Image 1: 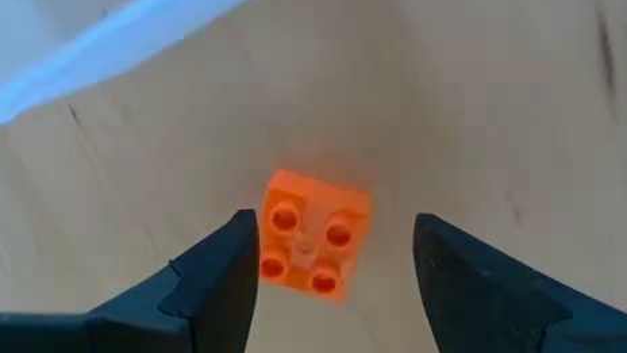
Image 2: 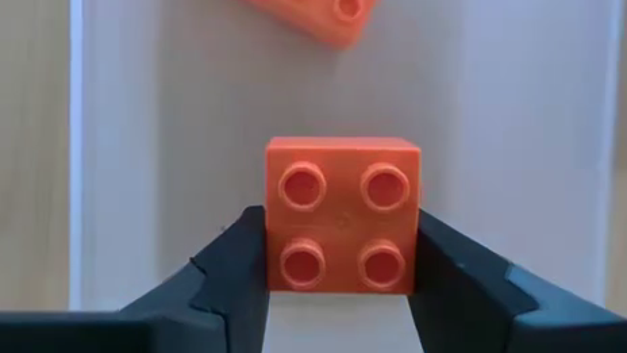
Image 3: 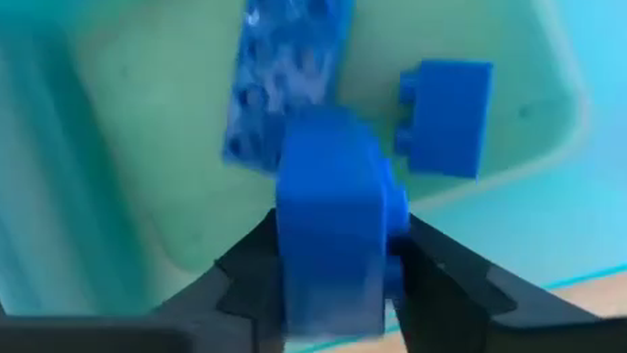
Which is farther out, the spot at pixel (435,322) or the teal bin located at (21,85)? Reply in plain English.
The teal bin located at (21,85).
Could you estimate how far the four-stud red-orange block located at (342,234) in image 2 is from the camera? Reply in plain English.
Maybe 9.3cm.
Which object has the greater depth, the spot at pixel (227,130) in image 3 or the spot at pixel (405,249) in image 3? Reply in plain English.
The spot at pixel (227,130) in image 3 is the farther one.
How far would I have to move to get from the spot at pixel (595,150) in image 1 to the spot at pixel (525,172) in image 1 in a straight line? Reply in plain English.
I get 2.1cm.
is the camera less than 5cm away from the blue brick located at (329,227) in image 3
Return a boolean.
false
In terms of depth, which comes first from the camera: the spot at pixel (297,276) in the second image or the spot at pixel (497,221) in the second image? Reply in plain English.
The spot at pixel (297,276) in the second image, I think.
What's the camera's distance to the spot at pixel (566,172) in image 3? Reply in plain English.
Estimated at 15.3cm.
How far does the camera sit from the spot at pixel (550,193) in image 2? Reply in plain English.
The camera is 18.9cm from the spot at pixel (550,193) in image 2.
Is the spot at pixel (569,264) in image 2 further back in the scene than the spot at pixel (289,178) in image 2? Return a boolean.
true
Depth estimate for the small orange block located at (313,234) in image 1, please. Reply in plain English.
13.1cm.
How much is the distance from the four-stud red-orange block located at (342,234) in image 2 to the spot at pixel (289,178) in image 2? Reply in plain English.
It comes to 1.6cm.
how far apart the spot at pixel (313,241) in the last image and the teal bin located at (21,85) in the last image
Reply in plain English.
~13.7cm
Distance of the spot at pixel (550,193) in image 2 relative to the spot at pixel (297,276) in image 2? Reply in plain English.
Looks like 14.2cm.
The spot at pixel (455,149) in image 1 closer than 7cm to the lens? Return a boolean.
false
